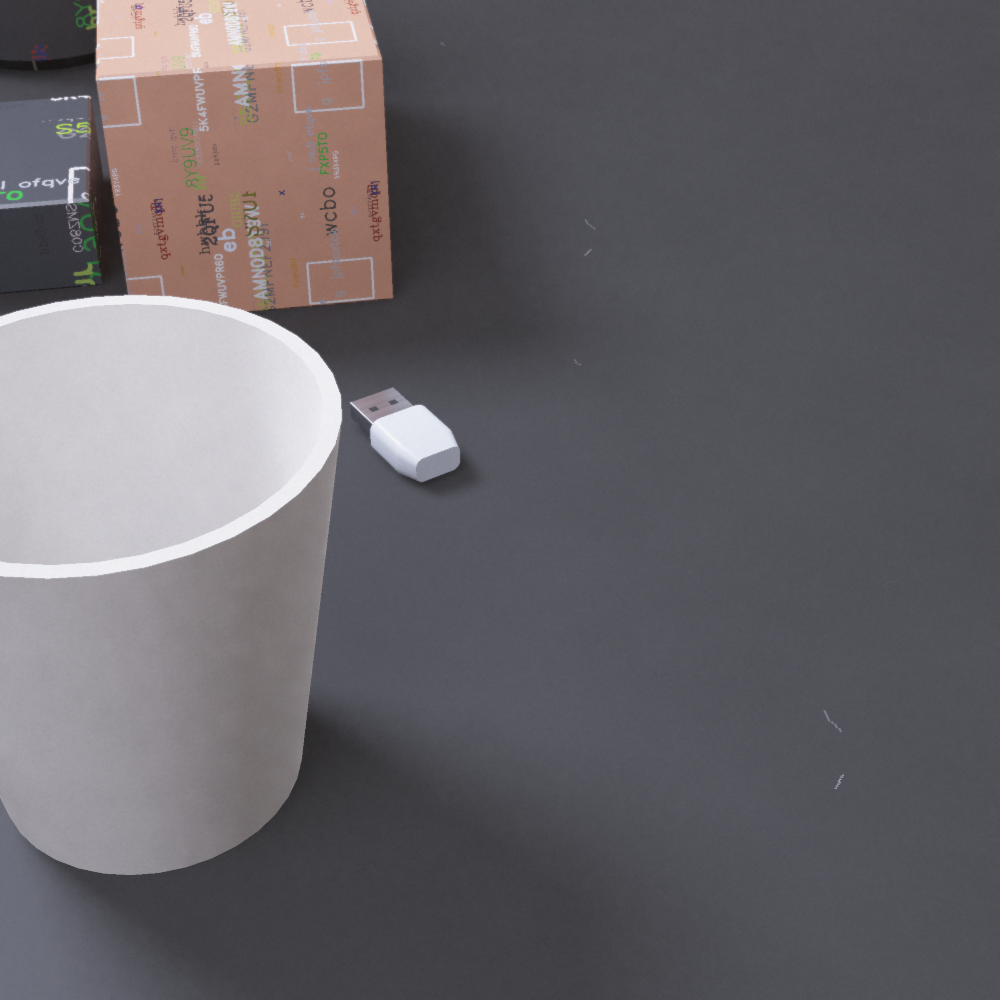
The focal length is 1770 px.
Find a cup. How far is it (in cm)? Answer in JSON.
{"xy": [172, 639], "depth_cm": 27.1}
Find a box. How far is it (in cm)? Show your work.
Location: (247, 150)
Endpoints: (108, 159), (385, 146)
Size in pixels = √((385 − 108)² + (159 − 146)²) = 277 px
Actual size ≈ 6.8 cm
Distance from the camera = focal length × actual size ÷ size in pixels = 1770 × 6.8 ÷ 277 = 43.5 cm
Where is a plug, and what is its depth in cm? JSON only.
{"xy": [406, 435], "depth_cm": 40.4}
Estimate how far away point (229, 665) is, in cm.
28.3
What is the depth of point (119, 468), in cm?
33.2
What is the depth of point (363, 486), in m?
0.403
